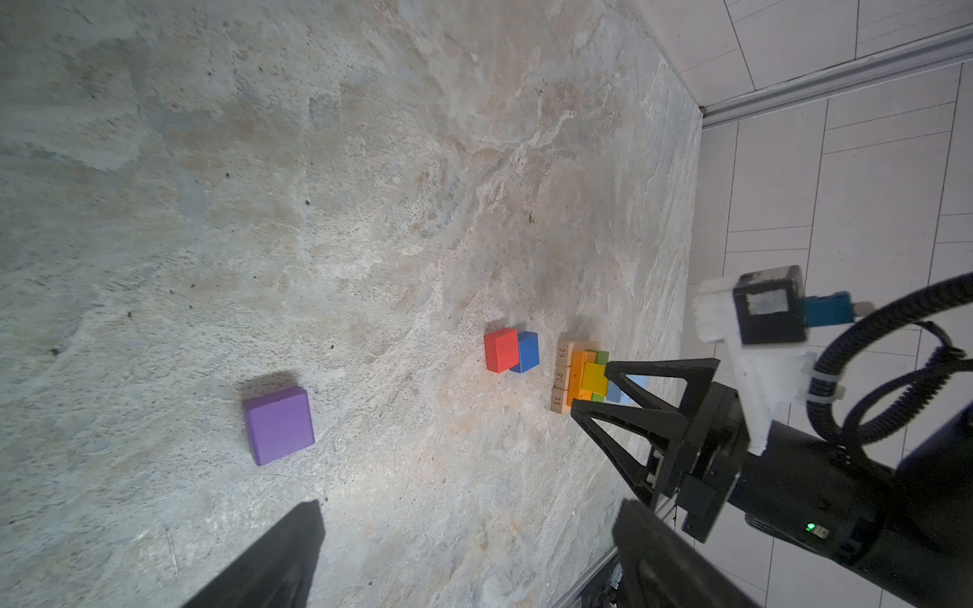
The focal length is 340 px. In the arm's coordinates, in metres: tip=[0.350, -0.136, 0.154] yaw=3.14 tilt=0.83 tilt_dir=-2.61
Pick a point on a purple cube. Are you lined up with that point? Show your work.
Purple cube: pixel (278, 414)
Where the gripper would land if lowered straight down: (304, 409)
Error right in the picture ≈ -0.013 m
Error up in the picture ≈ 0.001 m
Picture right, in the arm's axes = (cos(yaw), sin(yaw)) = (cos(3.14), sin(3.14)) = (-1.000, 0.002)
Picture up, in the arm's axes = (-sin(yaw), cos(yaw)) = (-0.002, -1.000)
Move = error right × picture right + error up × picture up = -0.013 × (-1.000, 0.002) + 0.001 × (-0.002, -1.000) = (0.013, -0.001) m
Goal = tip + move = (0.350, -0.136) + (0.013, -0.001) = (0.363, -0.137) m
Length of the move = √(0.013² + (-0.001)²) = 0.013 m
Lined up (within 0.02 m)? 0.013 < 0.02, so yes
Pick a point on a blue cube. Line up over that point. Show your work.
Blue cube: pixel (525, 338)
Where the gripper would land if lowered straight down: (304, 409)
Error right in the picture ≈ 0.194 m
Error up in the picture ≈ 0.020 m
Picture right, in the arm's axes = (cos(yaw), sin(yaw)) = (cos(3.14), sin(3.14)) = (-1.000, 0.002)
Picture up, in the arm's axes = (-sin(yaw), cos(yaw)) = (-0.002, -1.000)
Move = error right × picture right + error up × picture up = 0.194 × (-1.000, 0.002) + 0.020 × (-0.002, -1.000) = (-0.194, -0.020) m
Goal = tip + move = (0.350, -0.136) + (-0.194, -0.020) = (0.156, -0.156) m
Length of the move = √((-0.194)² + (-0.020)²) = 0.195 m
Lined up to begin with (within 0.02 m)? 0.195 ≥ 0.02, so no
